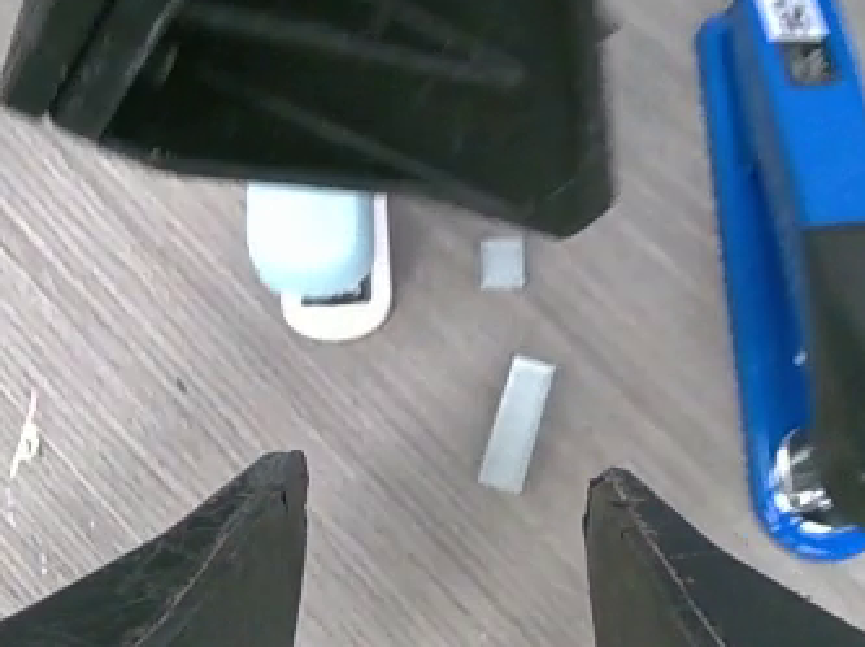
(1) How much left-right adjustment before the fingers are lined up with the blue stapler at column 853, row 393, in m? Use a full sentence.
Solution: Laterally, the blue stapler at column 853, row 393 lies away from the gripper tips by 0.083 m to the right.
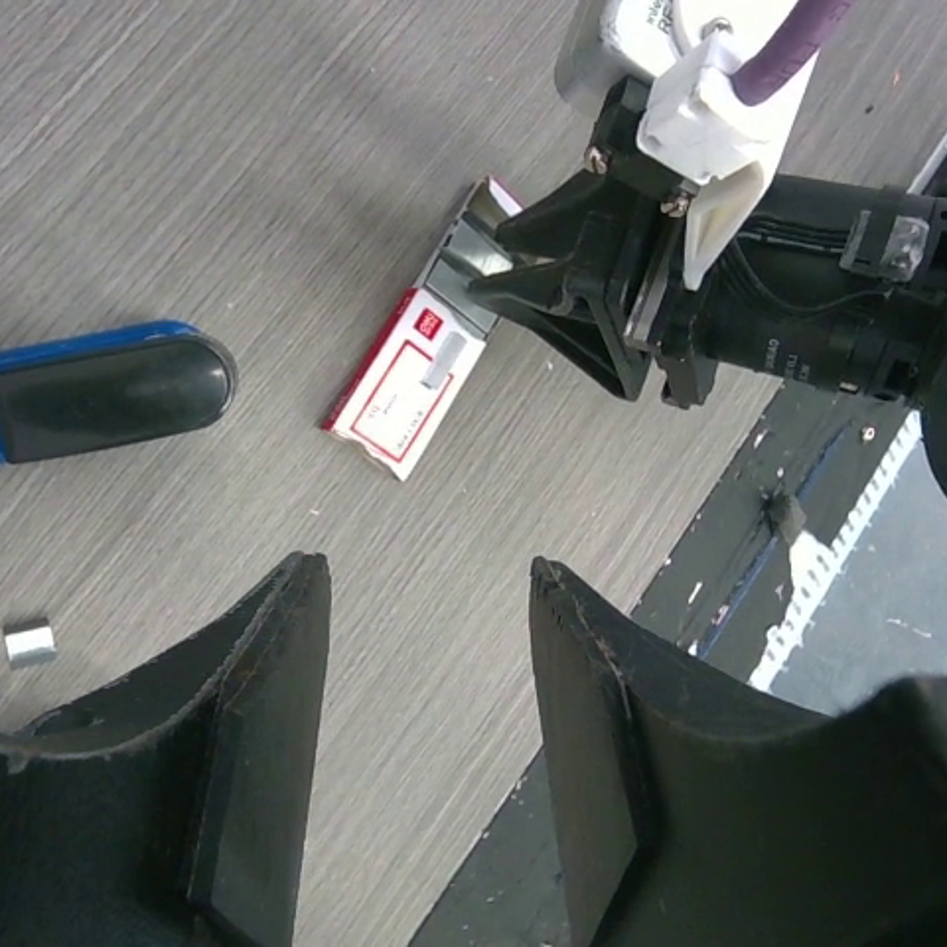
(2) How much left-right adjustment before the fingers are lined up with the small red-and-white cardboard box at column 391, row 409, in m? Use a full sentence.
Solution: Laterally, the small red-and-white cardboard box at column 391, row 409 lies away from the gripper tips by 0.016 m to the left.
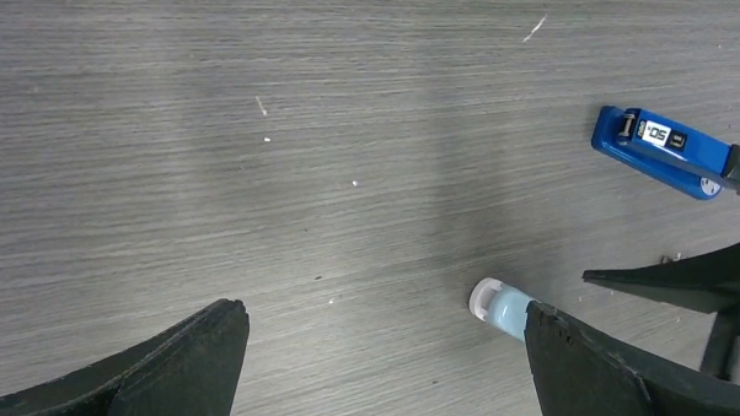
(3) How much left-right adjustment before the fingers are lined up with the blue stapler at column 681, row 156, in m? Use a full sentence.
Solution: Laterally, the blue stapler at column 681, row 156 lies away from the gripper tips by 0.205 m to the right.
